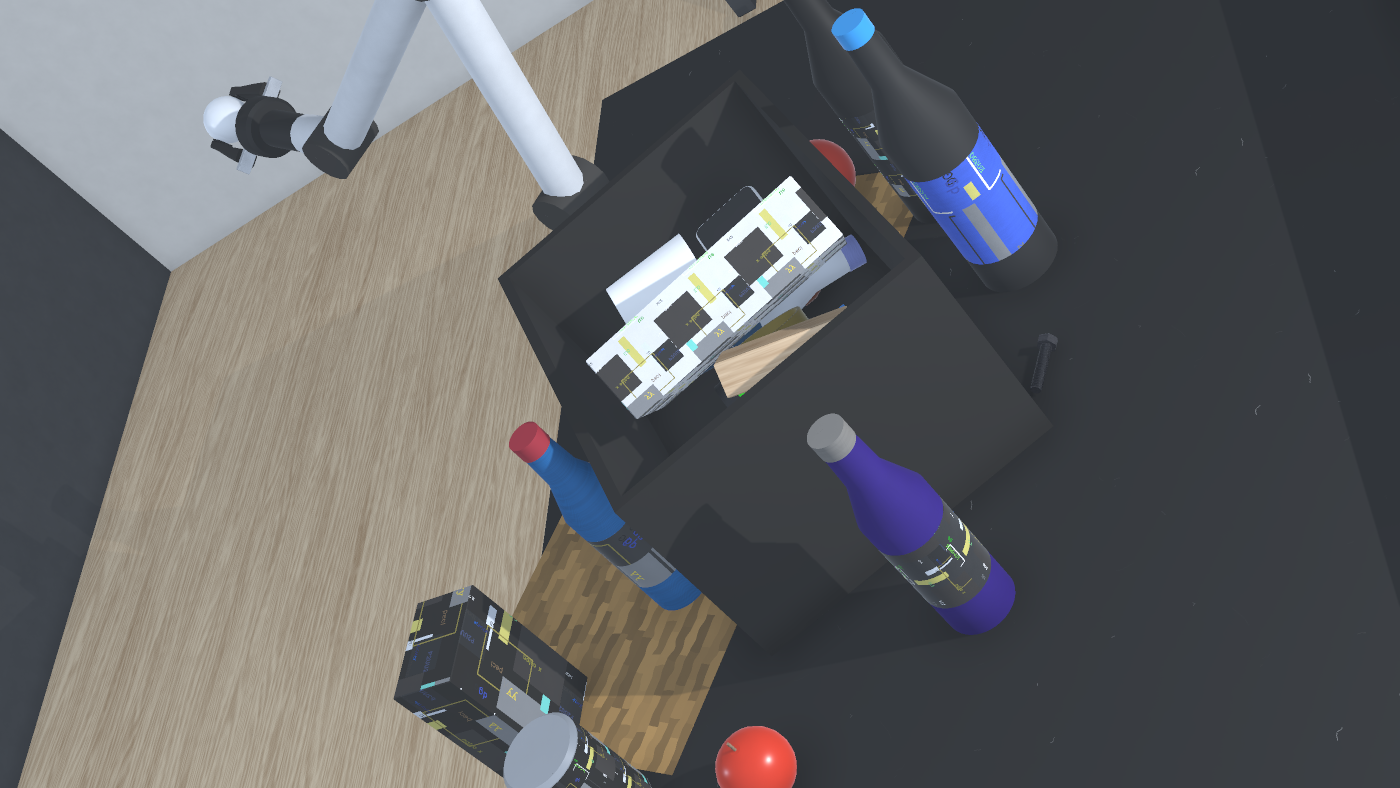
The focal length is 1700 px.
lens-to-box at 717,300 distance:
132 cm.
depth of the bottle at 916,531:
122 cm.
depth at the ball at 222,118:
204 cm.
